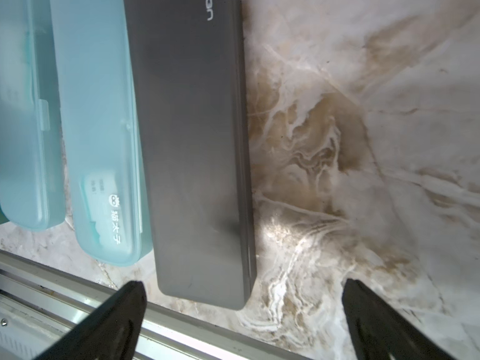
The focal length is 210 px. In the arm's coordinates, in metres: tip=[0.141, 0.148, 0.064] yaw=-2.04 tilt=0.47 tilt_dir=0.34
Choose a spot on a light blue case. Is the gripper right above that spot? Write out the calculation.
Light blue case: pixel (100, 133)
Going straight down, the gripper lands at: (274, 238)
Gap right in the picture ≈ -0.132 m
Gap up in the picture ≈ 0.066 m
Picture right, in the arm's axes = (cos(yaw), sin(yaw)) = (cos(-2.04), sin(-2.04)) = (-0.452, -0.892)
Picture up, in the arm's axes = (-sin(yaw), cos(yaw)) = (0.892, -0.452)
Move = gap right × picture right + gap up × picture up = -0.132 × (-0.452, -0.892) + 0.066 × (0.892, -0.452) = (0.119, 0.088) m
Goal = tip + move = (0.141, 0.148) + (0.119, 0.088) = (0.260, 0.236) m
Distance to move = √(0.119² + 0.088²) = 0.148 m
Lined up (within 0.02 m)? 0.148 ≥ 0.02, so no
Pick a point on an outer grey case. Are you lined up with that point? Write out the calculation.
Outer grey case: pixel (184, 20)
Going straight down, the gripper lands at: (274, 238)
Gap right in the picture ≈ -0.048 m
Gap up in the picture ≈ 0.125 m
Picture right, in the arm's axes = (cos(yaw), sin(yaw)) = (cos(-2.04), sin(-2.04)) = (-0.452, -0.892)
Picture up, in the arm's axes = (-sin(yaw), cos(yaw)) = (0.892, -0.452)
Move = gap right × picture right + gap up × picture up = -0.048 × (-0.452, -0.892) + 0.125 × (0.892, -0.452) = (0.133, -0.014) m
Goal = tip + move = (0.141, 0.148) + (0.133, -0.014) = (0.274, 0.134) m
Distance to move = √(0.133² + (-0.014)²) = 0.134 m
Lined up (within 0.02 m)? 0.134 ≥ 0.02, so no
